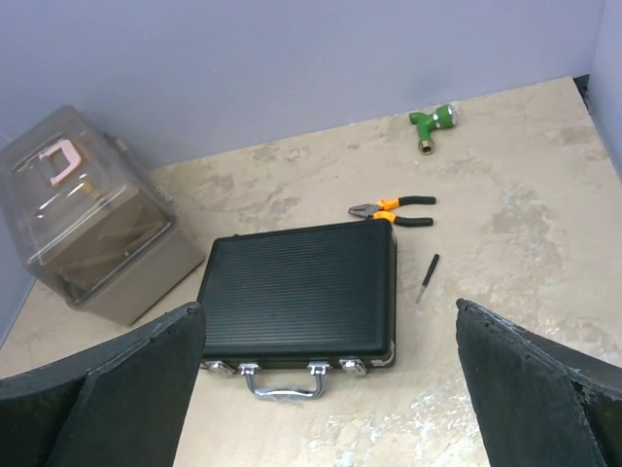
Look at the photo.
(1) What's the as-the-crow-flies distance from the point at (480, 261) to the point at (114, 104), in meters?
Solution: 0.769 m.
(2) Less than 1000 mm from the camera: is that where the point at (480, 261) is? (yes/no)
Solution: Yes.
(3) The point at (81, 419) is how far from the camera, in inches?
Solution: 3.0 in.
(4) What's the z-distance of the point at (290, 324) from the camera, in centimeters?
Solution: 56.4 cm.
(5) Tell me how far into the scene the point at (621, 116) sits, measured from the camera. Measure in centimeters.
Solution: 60.2 cm.
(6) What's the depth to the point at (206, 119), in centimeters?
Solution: 89.0 cm.
